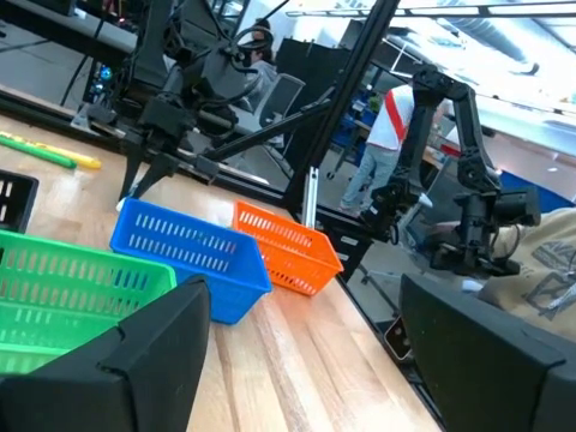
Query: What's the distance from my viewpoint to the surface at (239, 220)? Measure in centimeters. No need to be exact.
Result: 56 centimeters
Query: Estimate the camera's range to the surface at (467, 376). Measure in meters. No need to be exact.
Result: 0.08 meters
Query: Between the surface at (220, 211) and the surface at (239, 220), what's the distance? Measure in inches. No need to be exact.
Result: 5 inches
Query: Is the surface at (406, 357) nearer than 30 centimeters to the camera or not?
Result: no
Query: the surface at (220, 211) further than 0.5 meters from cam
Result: yes
